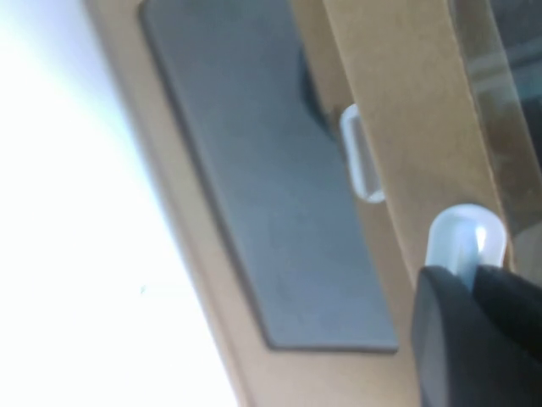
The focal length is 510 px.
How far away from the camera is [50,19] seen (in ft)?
0.82

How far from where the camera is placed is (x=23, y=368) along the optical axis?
0.21 m

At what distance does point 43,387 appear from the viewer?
21.6 centimetres

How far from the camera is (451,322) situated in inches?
3.53

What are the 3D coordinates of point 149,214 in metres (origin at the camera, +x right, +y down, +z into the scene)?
(-0.062, 0.003, 0.277)

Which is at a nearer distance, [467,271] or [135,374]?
[467,271]

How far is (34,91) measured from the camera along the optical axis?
0.24 meters

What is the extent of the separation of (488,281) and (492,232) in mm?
13

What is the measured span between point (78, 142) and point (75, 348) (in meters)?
0.10

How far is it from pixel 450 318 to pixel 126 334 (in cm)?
19.3

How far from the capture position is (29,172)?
0.23m

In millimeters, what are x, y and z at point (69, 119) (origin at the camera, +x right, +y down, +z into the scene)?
(-94, -43, 248)

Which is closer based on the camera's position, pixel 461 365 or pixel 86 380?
pixel 461 365

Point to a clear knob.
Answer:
(466, 236)

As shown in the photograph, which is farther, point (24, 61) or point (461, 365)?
point (24, 61)

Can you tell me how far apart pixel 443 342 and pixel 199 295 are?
0.22 metres

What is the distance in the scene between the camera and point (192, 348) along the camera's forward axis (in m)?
0.28

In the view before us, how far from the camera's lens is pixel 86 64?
0.864 feet
